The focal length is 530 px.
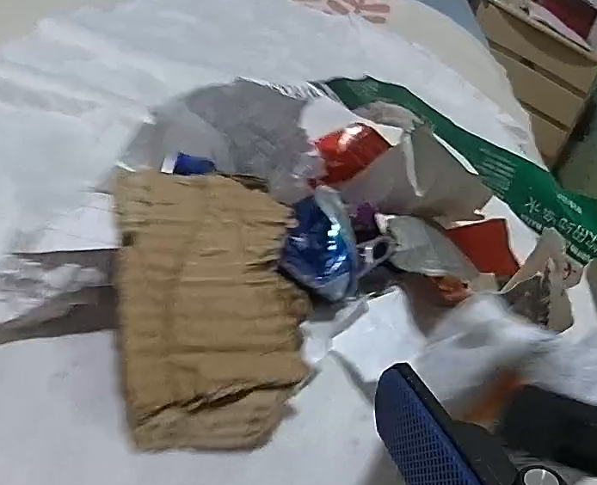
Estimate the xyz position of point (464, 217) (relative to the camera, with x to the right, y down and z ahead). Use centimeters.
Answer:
(9.3, -1.3, 28.4)

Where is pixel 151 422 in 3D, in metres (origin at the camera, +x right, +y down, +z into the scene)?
(-0.044, 0.057, 0.154)

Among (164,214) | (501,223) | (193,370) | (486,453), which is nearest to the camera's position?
(486,453)

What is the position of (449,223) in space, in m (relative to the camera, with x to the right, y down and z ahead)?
(0.084, -0.010, 0.283)

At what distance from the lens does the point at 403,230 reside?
0.272 meters

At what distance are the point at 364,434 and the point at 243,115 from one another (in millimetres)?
166

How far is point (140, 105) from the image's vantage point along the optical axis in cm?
38.3

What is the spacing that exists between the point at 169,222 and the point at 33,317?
2.52 inches

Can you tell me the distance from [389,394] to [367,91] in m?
0.215

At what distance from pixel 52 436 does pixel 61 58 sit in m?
0.368

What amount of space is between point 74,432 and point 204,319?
58mm

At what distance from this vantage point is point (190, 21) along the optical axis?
0.573m

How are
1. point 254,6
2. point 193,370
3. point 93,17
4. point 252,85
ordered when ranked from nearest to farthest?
point 193,370, point 252,85, point 93,17, point 254,6

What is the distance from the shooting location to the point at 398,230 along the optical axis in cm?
27.1

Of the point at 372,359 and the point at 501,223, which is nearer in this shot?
the point at 372,359

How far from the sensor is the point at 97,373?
0.563ft

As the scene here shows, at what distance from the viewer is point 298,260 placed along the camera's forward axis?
220mm

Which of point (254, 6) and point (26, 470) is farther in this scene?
point (254, 6)

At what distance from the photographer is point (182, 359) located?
0.167 m

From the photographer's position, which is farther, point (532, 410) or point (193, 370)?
point (193, 370)

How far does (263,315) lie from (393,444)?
0.281ft

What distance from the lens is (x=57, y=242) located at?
0.177 meters

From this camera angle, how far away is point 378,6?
87.2cm
